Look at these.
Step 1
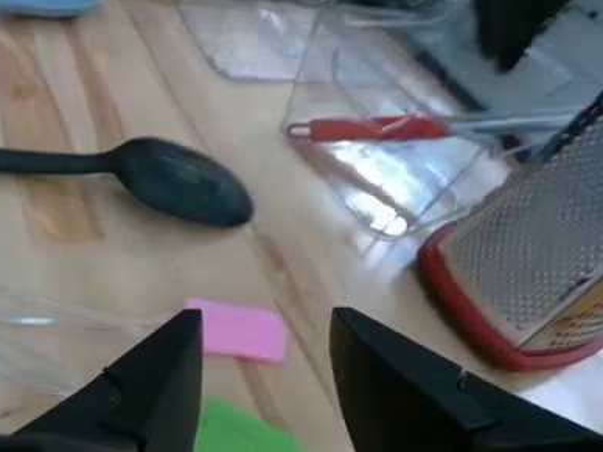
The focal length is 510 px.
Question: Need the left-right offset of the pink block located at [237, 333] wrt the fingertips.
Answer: 0.3 inches to the left

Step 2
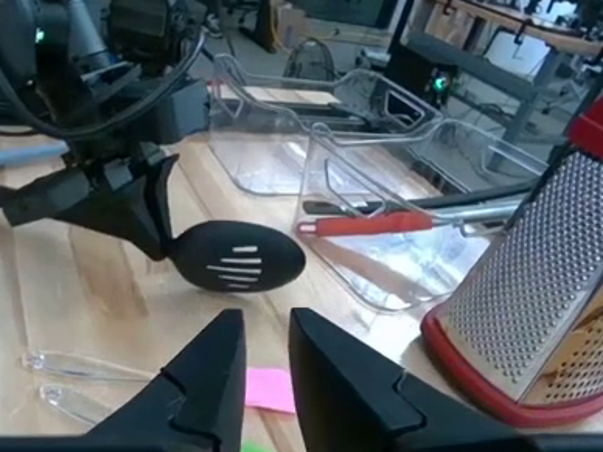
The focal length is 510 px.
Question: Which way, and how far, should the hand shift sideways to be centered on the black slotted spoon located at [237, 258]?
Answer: 0.3 inches to the left

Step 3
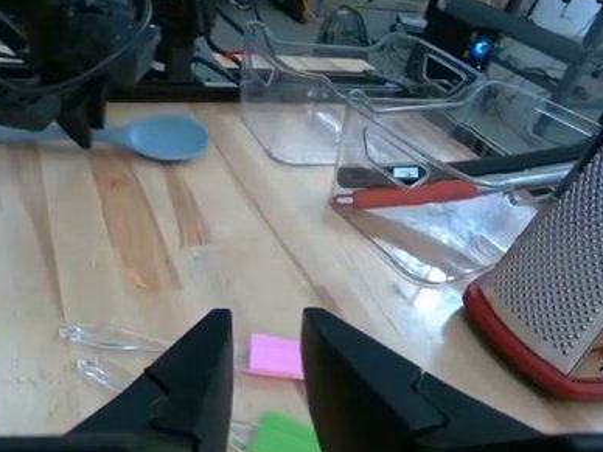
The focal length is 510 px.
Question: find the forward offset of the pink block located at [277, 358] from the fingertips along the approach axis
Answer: ~7.6 inches

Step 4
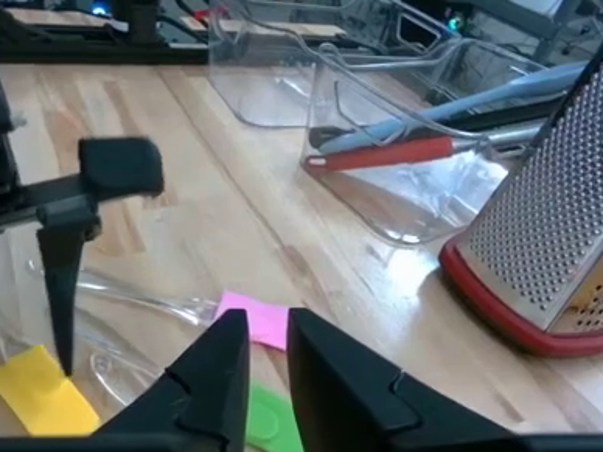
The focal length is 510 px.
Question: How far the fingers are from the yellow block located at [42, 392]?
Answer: ~7.5 inches

